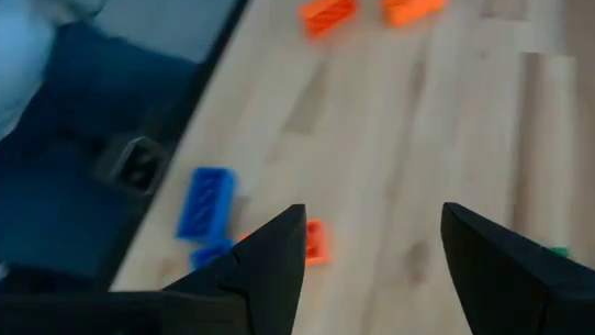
If a vertical line swept across the image from right to left, which would it hit last: the red-orange block at 332,8 or the blue block at 210,196? the blue block
Taking the blue block at 210,196 as zero, is the gripper's sideways error toward the camera's right or left? right
